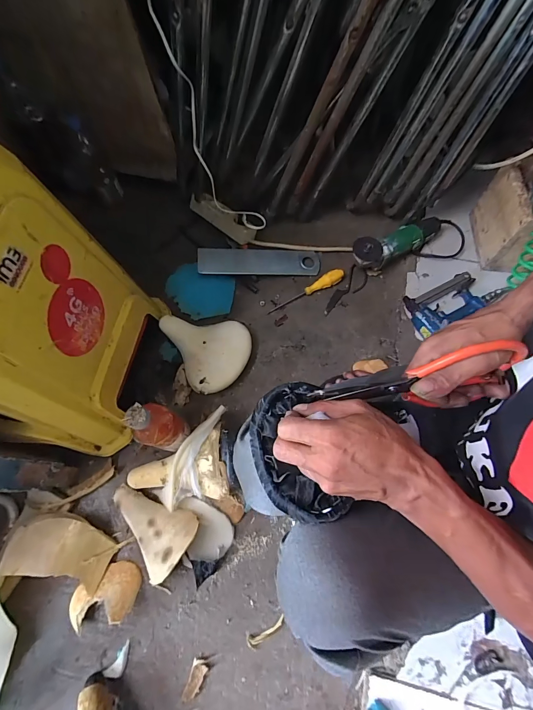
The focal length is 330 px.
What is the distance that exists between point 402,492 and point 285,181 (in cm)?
74.8

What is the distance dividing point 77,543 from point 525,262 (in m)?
1.079

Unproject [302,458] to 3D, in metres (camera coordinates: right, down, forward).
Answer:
(0.032, 0.093, 0.294)

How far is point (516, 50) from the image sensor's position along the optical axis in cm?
56.1

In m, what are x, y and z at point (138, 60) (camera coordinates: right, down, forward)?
(-0.248, -0.568, 0.633)

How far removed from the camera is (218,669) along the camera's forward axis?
55.0 centimetres

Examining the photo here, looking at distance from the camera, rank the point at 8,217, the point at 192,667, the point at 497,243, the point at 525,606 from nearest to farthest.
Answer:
the point at 525,606 → the point at 8,217 → the point at 192,667 → the point at 497,243

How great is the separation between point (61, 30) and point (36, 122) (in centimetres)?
20.3

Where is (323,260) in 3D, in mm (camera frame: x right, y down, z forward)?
(153, -255, 885)

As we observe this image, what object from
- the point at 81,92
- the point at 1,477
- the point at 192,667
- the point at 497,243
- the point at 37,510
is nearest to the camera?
the point at 1,477

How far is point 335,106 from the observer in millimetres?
640

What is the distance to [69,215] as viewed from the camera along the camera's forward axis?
480 mm

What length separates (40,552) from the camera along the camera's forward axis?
0.550 metres

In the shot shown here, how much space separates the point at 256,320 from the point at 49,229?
17.77 inches

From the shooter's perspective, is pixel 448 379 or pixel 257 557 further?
pixel 257 557

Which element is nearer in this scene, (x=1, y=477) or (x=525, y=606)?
(x=525, y=606)

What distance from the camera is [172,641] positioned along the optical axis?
1.858ft

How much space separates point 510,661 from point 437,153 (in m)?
0.976

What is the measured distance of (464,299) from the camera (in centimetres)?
80.0

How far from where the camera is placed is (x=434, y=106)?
65.4 centimetres

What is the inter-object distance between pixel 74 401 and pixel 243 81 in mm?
718

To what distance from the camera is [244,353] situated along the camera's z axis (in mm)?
723
